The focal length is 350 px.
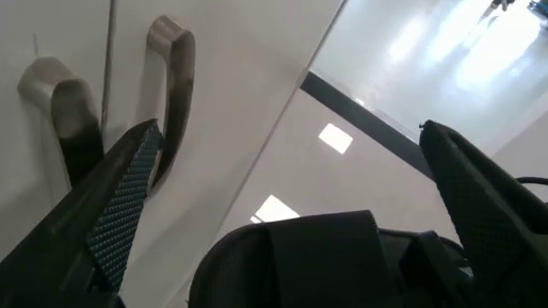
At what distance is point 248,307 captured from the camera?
21.2 cm

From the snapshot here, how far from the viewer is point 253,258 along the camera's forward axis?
229 mm

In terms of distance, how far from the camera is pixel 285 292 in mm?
209

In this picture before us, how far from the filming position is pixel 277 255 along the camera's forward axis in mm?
222

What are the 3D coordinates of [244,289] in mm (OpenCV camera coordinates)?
(-18, 84, 218)

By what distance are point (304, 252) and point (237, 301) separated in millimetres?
51

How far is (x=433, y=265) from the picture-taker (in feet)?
0.79

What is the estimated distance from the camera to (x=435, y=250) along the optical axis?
0.808 ft

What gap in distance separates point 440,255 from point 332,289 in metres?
0.09

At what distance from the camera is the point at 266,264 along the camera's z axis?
228 millimetres

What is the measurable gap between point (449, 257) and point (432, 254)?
0.01 metres

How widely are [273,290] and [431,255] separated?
11.3 cm

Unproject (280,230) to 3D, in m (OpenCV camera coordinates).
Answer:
(0.005, 0.051, 0.233)

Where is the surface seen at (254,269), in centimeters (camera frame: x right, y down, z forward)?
(-1.3, 7.4, 22.5)

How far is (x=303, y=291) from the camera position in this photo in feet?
0.69

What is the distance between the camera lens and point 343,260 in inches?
8.68
